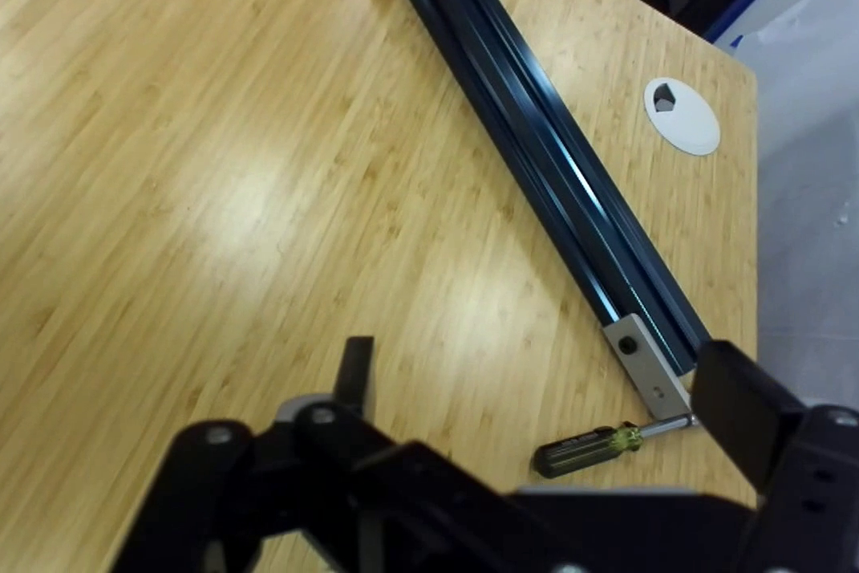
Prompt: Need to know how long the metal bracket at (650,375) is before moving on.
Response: 7.7 cm or so.

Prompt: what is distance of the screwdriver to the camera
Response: 38.4 cm, roughly.

